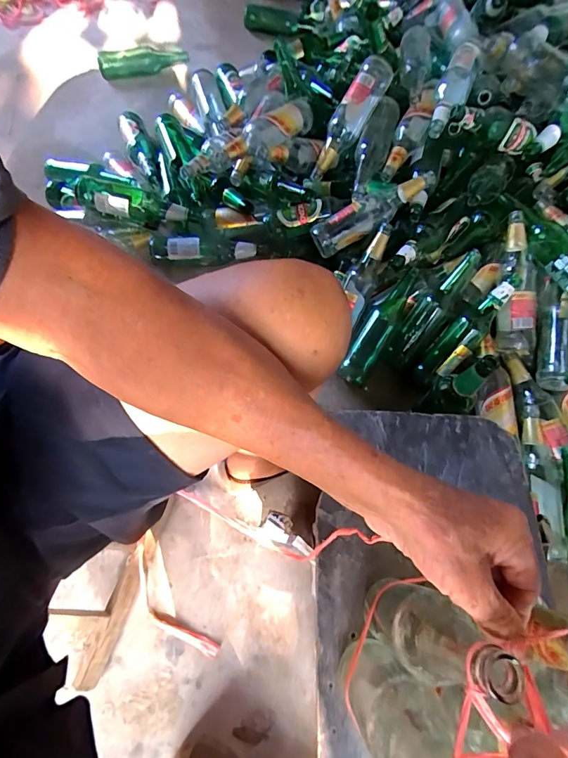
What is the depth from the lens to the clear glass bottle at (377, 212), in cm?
82.0
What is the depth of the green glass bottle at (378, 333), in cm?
80.8
